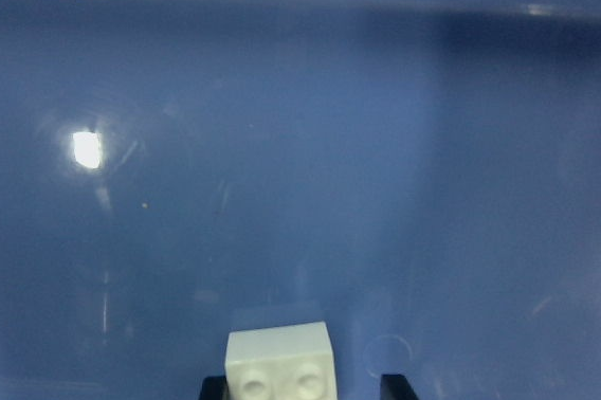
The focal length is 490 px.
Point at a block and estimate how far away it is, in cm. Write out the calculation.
Pixel: (279, 368)
Edges: (229, 394), (334, 382)
Size in the image = sqrt((334 - 229)^2 + (394 - 382)^2) = 106 px
Real size: about 3.2 cm
Depth = focal length * real size / size in the image = 490 * 3.2 / 106 = 14.8 cm
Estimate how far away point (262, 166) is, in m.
0.151
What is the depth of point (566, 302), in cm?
16.3
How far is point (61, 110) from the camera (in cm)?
14.6
